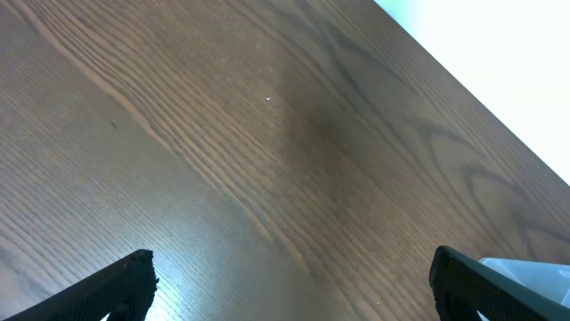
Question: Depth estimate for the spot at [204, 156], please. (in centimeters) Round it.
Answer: approximately 35 centimeters

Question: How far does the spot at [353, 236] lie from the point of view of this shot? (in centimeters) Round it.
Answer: approximately 37 centimeters

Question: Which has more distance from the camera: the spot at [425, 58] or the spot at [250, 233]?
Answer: the spot at [425, 58]

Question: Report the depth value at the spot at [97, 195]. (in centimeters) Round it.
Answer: approximately 32 centimeters

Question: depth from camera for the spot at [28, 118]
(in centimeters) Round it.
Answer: approximately 32 centimeters

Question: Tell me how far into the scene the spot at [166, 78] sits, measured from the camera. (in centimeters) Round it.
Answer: approximately 35 centimeters

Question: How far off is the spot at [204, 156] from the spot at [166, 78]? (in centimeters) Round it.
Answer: approximately 11 centimeters

